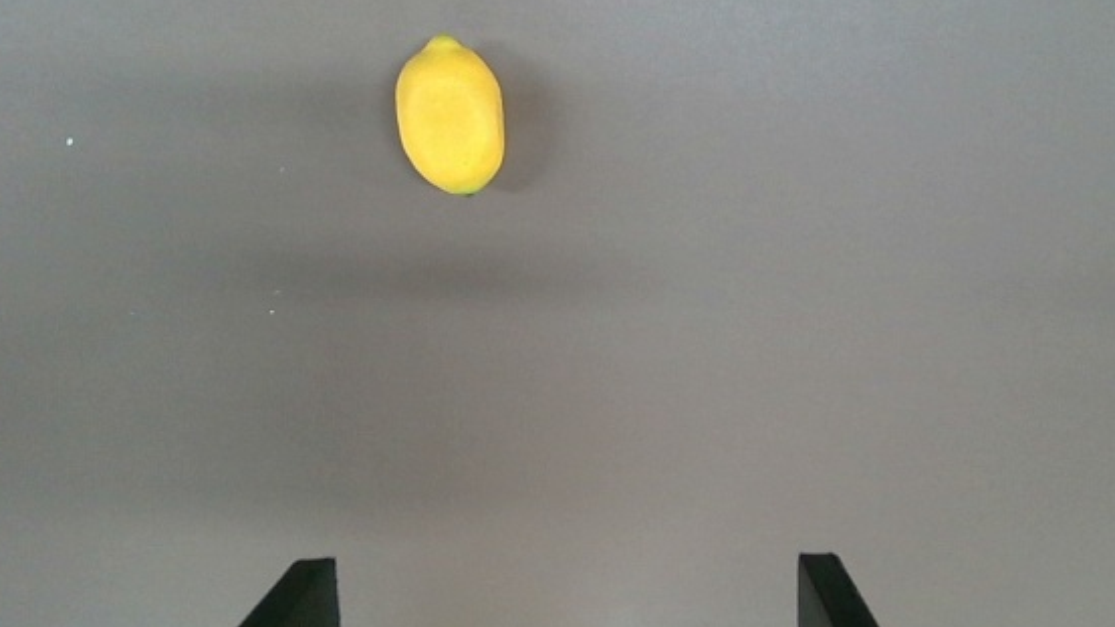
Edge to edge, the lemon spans 5.8 centimetres.
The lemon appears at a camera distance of 42.8 centimetres.
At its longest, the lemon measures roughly 8.7 centimetres.
